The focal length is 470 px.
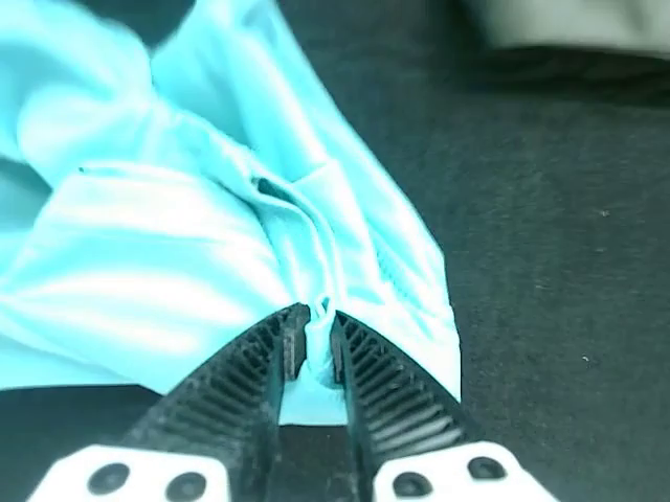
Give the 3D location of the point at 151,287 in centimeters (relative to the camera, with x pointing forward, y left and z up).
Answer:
(14.1, 5.3, -1.3)

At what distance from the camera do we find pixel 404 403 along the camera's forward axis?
0.307 ft

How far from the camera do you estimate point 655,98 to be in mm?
177

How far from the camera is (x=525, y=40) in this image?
14.3cm

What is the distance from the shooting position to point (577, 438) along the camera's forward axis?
215mm

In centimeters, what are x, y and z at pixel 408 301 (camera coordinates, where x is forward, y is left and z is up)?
(14.8, -2.5, -1.8)

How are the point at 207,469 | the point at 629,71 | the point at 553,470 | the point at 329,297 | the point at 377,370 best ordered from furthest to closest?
the point at 553,470, the point at 629,71, the point at 329,297, the point at 377,370, the point at 207,469

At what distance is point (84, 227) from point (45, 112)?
0.127ft

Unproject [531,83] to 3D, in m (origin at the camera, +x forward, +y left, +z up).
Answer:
(0.176, -0.074, 0.059)

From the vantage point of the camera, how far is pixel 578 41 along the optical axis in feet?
0.47

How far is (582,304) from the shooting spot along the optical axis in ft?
0.65

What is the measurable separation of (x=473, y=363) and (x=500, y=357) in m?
0.01

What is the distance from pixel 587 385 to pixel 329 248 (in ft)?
0.47

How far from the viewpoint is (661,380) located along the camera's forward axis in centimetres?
20.6

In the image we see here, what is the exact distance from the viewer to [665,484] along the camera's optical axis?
0.22 metres

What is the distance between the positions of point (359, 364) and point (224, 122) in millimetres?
90

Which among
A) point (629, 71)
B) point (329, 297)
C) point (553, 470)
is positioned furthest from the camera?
point (553, 470)

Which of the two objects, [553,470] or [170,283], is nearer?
[170,283]

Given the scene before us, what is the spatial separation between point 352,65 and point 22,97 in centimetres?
10.9

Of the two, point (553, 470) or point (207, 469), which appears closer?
point (207, 469)

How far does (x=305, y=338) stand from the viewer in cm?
12.9

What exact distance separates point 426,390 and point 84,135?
0.12m
